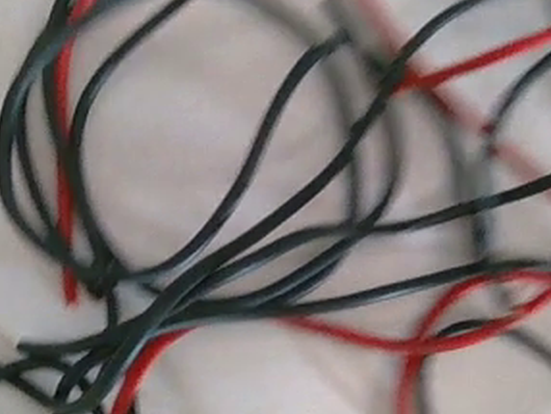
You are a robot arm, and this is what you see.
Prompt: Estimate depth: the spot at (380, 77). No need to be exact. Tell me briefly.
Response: Seen from the camera, the spot at (380, 77) lies at a depth of 20 cm.

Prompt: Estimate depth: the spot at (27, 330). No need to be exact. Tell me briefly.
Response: Seen from the camera, the spot at (27, 330) lies at a depth of 17 cm.

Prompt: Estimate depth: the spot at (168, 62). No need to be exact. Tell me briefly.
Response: Seen from the camera, the spot at (168, 62) lies at a depth of 19 cm.

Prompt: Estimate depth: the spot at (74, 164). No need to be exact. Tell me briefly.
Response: Seen from the camera, the spot at (74, 164) lies at a depth of 18 cm.

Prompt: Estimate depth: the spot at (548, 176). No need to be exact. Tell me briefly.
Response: Seen from the camera, the spot at (548, 176) lies at a depth of 20 cm.

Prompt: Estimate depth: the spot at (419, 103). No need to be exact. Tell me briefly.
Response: Seen from the camera, the spot at (419, 103) lies at a depth of 20 cm.

